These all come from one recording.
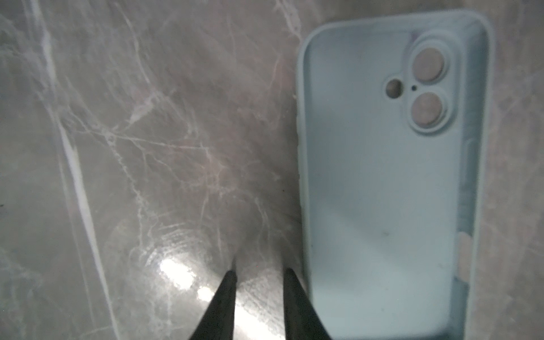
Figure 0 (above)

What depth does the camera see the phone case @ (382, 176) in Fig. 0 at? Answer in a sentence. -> It's 9 centimetres away.
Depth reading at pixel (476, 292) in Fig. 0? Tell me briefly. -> Roughly 10 centimetres from the viewpoint.
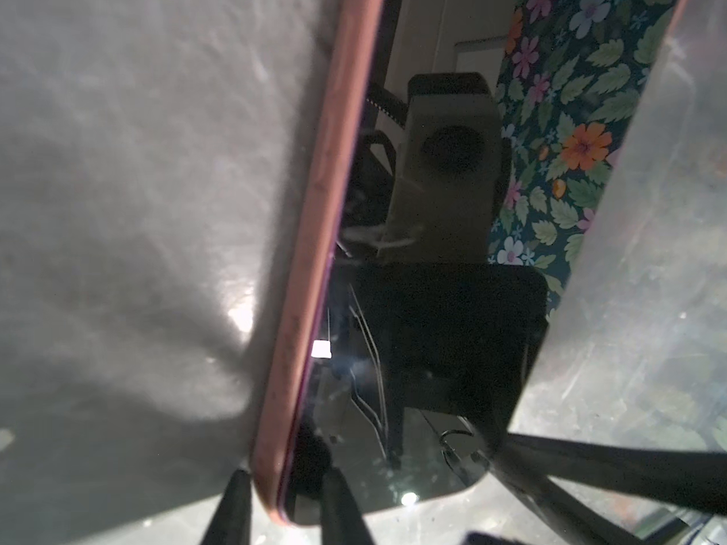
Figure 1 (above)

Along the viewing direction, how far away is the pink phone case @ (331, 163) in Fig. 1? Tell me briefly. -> Approximately 7 centimetres.
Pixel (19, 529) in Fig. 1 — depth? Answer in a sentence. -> It's 6 centimetres away.
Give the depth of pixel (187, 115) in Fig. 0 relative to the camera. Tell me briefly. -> Roughly 9 centimetres.
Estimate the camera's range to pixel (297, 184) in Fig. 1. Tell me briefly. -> 7 centimetres.
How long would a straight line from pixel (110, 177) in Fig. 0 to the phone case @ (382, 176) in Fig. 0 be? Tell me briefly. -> Estimated: 13 centimetres.
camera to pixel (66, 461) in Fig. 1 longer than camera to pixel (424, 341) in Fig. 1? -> no
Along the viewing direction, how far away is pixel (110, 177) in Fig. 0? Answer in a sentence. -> Pixel (110, 177) in Fig. 0 sits about 9 centimetres away.
